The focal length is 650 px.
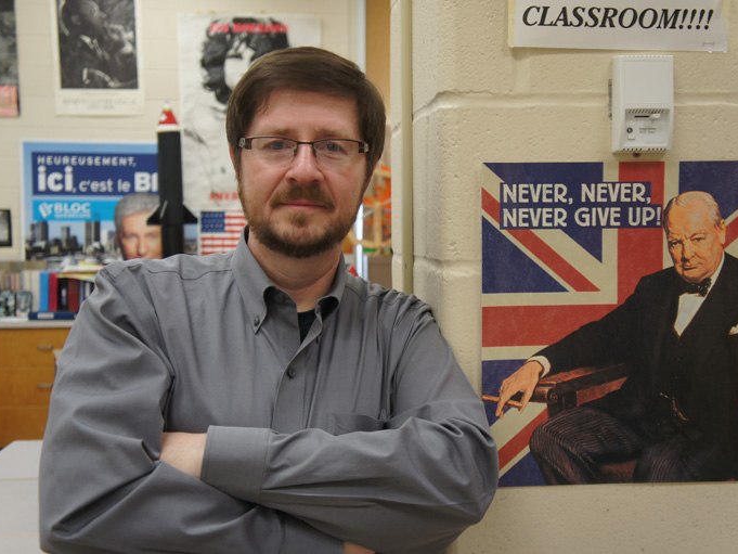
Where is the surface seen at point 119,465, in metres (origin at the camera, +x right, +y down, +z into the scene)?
(-0.35, 0.26, 0.92)

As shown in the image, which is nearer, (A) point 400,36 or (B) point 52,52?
(A) point 400,36

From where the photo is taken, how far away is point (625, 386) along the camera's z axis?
1.16 m

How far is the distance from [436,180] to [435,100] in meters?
0.15

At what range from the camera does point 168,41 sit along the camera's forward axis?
439cm

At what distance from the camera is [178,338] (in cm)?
111

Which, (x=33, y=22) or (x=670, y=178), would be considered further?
(x=33, y=22)

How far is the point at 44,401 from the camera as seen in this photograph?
13.3 feet

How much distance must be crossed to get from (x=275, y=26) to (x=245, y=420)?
3871 millimetres

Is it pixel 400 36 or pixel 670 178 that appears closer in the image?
pixel 670 178

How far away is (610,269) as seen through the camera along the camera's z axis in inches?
46.2

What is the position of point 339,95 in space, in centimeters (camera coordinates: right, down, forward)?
(-5, -33, 119)

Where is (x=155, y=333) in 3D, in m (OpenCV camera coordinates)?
(-0.36, 0.10, 1.11)

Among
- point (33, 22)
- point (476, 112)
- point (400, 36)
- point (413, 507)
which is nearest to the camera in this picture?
point (413, 507)

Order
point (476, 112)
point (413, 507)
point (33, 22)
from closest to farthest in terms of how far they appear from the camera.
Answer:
1. point (413, 507)
2. point (476, 112)
3. point (33, 22)

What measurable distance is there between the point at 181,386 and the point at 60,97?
394 centimetres

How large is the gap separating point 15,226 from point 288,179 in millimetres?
3955

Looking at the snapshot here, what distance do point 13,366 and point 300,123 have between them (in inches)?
142

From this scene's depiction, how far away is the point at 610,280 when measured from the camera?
117 centimetres

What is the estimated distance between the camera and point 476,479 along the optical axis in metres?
0.99

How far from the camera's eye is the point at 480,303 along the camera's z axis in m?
1.18

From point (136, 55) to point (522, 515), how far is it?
4124mm

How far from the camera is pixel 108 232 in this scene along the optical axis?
4443mm
